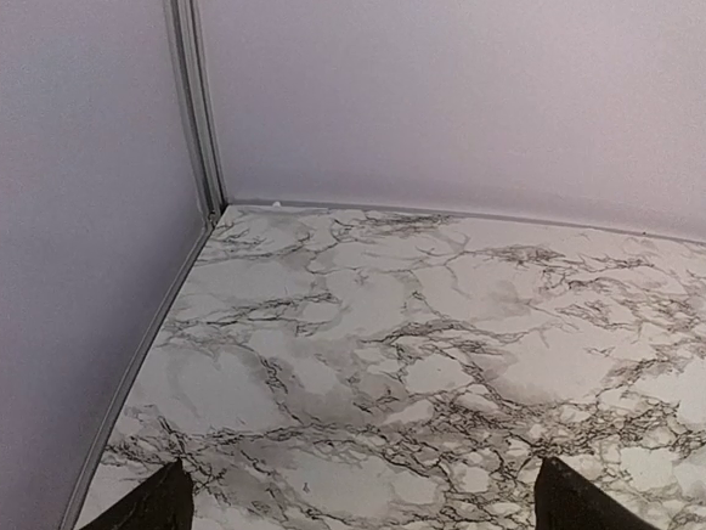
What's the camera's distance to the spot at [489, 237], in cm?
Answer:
~48.3 centimetres.
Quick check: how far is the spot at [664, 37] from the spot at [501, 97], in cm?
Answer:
~23.6 centimetres.
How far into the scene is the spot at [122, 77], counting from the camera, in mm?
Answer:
~346 millimetres.
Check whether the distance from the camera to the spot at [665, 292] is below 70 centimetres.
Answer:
Yes.
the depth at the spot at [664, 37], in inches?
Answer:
~13.7 inches.
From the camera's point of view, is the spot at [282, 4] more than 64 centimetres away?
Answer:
No.
